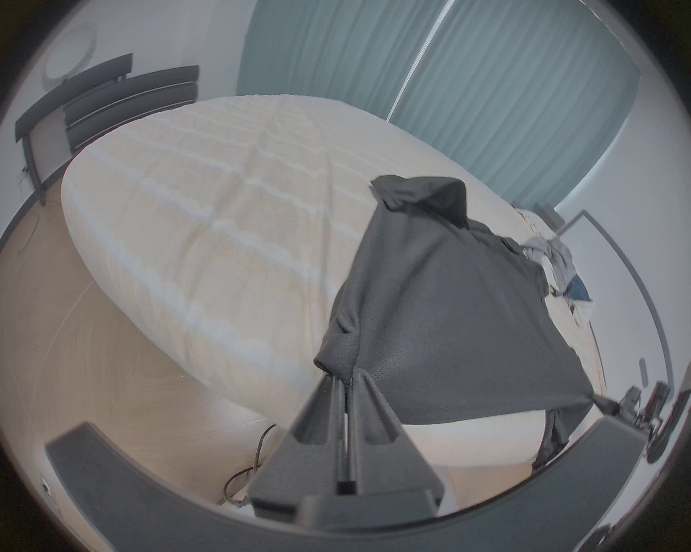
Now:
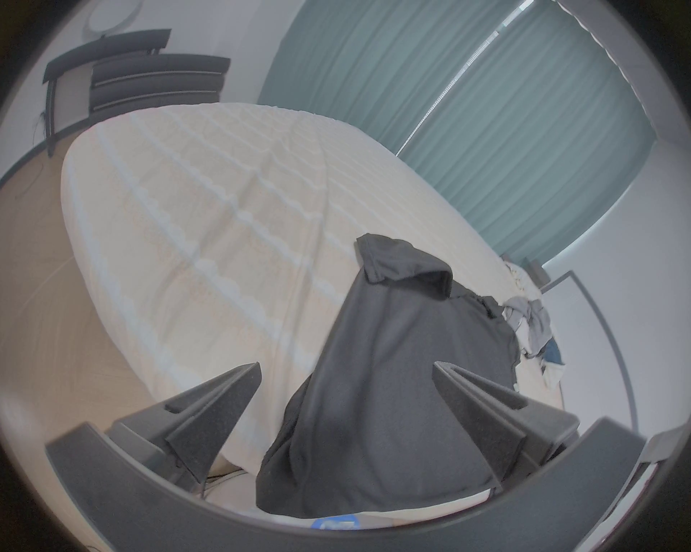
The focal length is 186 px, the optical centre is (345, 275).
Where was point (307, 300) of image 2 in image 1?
[330, 241]
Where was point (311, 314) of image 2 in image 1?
[336, 253]
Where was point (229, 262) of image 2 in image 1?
[247, 218]
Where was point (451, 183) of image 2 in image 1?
[448, 139]
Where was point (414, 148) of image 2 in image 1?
[402, 111]
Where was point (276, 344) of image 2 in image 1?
[307, 282]
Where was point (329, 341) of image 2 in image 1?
[360, 272]
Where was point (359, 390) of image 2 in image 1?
[400, 317]
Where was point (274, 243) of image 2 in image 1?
[287, 198]
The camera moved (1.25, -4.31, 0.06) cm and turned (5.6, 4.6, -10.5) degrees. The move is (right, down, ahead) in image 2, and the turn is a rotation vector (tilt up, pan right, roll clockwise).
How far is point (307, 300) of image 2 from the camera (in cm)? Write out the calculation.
Match in image 1: (330, 241)
Lens distortion: small
Without the rotation = (330, 241) rotated by (-5.6, -4.6, 10.5) degrees = (320, 256)
Parallax in y = 256 - 300 = -44 px
Pixels from centre = 256 - 275 = -19 px
Depth = (focal length · move down - pixels from centre · move ahead) / parallax = (186 · (-4.31) - (-19) · 0.06) / (-44) = (-801.66 - (-1.14)) / (-44) = -800.52 / (-44) = 18.2 cm
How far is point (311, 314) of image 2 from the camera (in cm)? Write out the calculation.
Match in image 1: (336, 253)
Lens distortion: small
Without the rotation = (336, 253) rotated by (-5.6, -4.6, 10.5) degrees = (324, 268)
Parallax in y = 268 - 314 = -46 px
Pixels from centre = 268 - 275 = -7 px
Depth = (focal length · move down - pixels from centre · move ahead) / parallax = (186 · (-4.31) - (-7) · 0.06) / (-46) = (-801.66 - (-0.42)) / (-46) = -801.24 / (-46) = 17.4 cm
